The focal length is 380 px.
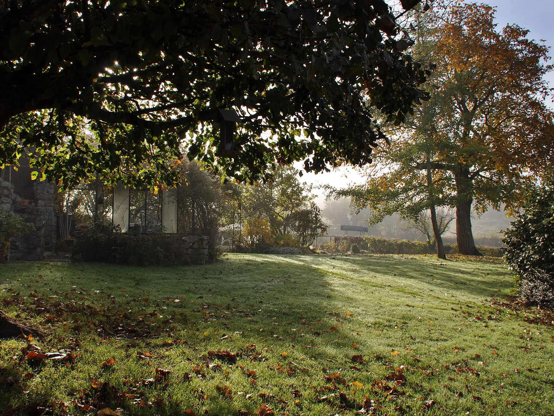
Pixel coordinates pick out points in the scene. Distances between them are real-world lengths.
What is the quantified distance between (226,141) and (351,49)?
2116mm

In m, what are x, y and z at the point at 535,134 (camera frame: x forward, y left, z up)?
(18.33, -12.13, 3.46)

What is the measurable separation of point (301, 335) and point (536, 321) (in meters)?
5.28

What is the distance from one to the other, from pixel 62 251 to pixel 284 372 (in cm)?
1586

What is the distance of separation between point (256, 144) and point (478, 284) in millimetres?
10122

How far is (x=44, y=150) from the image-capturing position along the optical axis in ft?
21.3

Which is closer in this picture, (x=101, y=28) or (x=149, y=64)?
(x=101, y=28)

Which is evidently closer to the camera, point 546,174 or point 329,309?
point 329,309

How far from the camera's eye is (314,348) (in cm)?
485

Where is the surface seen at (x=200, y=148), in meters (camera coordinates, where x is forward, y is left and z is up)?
(6.75, 1.38, 1.07)

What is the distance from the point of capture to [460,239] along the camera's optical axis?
76.6ft

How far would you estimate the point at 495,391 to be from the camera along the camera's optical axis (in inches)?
160

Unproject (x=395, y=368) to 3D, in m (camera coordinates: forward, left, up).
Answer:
(4.40, -1.36, -1.85)

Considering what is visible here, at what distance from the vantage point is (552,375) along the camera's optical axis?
469cm

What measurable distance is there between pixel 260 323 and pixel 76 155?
4281 mm

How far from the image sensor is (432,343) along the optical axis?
18.4 feet

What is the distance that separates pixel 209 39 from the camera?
107 inches

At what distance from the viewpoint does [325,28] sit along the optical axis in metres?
2.66

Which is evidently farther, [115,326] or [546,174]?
[546,174]

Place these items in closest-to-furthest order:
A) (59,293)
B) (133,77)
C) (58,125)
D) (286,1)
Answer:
1. (286,1)
2. (133,77)
3. (58,125)
4. (59,293)

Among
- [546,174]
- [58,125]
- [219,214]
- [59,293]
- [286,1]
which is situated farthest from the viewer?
[219,214]

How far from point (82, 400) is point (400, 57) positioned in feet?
14.9

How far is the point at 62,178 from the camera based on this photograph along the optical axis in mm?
7022
